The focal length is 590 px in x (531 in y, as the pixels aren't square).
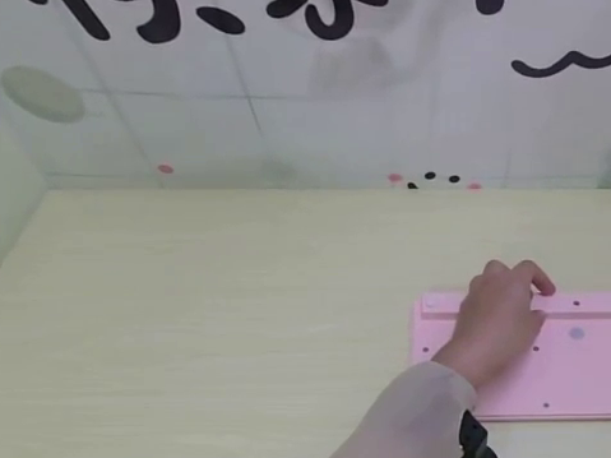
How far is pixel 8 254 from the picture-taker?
2.136 feet

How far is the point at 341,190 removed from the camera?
2.087ft

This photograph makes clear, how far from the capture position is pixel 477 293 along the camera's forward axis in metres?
0.442

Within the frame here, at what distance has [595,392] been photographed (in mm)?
416

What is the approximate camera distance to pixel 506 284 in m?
0.431

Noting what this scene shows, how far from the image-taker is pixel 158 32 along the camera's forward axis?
0.504m

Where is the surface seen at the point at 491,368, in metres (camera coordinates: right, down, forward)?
(0.121, 0.103, 0.376)

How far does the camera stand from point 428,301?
1.620 feet

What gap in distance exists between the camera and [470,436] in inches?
13.75

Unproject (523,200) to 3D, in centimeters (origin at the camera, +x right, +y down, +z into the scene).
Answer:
(21.4, -3.2, 56.4)

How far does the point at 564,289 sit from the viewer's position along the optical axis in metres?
0.471
